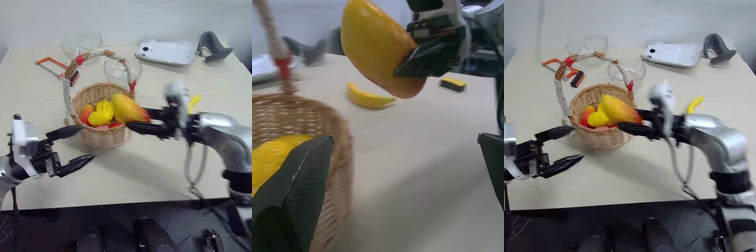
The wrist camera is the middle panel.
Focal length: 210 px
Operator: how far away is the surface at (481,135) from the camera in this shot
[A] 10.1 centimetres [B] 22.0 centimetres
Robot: A
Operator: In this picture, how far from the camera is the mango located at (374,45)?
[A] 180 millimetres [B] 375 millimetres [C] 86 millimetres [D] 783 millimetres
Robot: A
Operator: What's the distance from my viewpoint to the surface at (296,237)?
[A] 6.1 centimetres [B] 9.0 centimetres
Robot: A
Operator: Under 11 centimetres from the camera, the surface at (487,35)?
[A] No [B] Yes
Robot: A
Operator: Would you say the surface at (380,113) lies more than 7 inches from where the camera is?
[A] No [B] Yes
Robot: B
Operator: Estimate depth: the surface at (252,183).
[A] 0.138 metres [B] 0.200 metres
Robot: B
